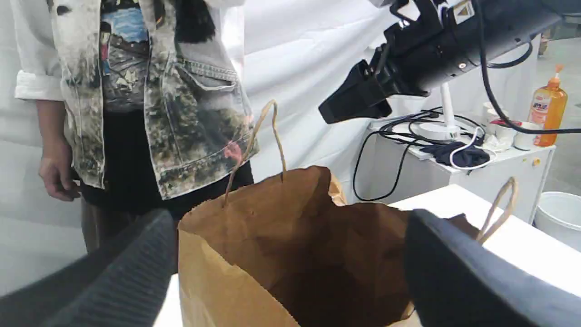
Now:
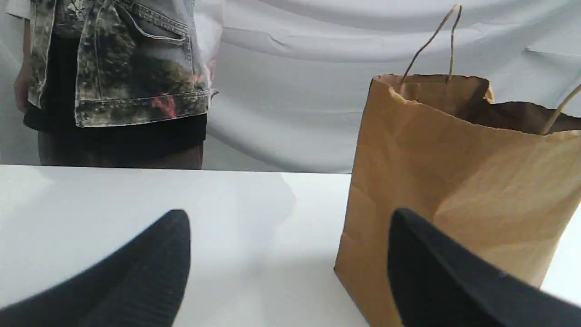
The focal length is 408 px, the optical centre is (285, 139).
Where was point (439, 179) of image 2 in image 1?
out of view
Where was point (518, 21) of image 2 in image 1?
[353, 31]
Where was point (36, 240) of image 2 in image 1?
out of view
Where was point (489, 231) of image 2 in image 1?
out of view
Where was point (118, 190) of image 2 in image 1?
out of view
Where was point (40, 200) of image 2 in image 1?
out of view
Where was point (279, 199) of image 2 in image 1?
out of view
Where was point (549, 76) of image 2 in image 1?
hidden
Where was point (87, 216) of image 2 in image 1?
out of view
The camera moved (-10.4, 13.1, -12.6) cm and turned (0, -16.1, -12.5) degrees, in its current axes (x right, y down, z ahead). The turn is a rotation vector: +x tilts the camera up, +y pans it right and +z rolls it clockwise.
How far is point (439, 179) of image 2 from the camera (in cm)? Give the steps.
In image 1: out of view, so can't triangulate
Depth by eye ≈ 36.5 cm
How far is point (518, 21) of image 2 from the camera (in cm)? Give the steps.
In image 1: (353, 31)
Lens distortion: small
Without the rotation = (353, 31) rotated by (0, 16.1, 12.5) degrees = (504, 52)
Disparity in y = 52 − 21 = 31 px
Pixels from centre = 52 − 139 = -87 px
Depth = (focal length × move down − pixels from centre × move ahead) / disparity = (408 × 13.1 − (-87) × (-12.6)) / 31 = (5344.8 − 1096.2) / 31 = 4248.6 / 31 = 137.1 cm
